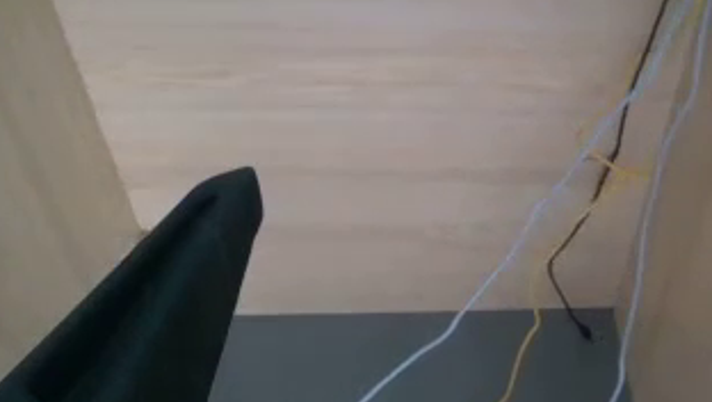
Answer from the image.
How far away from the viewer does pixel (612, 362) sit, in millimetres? 1158 mm.
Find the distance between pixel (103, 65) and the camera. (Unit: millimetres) 973 mm.
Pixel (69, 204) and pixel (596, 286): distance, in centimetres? 75.6 cm.
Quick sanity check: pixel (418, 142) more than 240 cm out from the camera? No.
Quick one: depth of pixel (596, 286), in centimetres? 119.4 cm.
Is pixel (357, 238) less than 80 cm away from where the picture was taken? No.
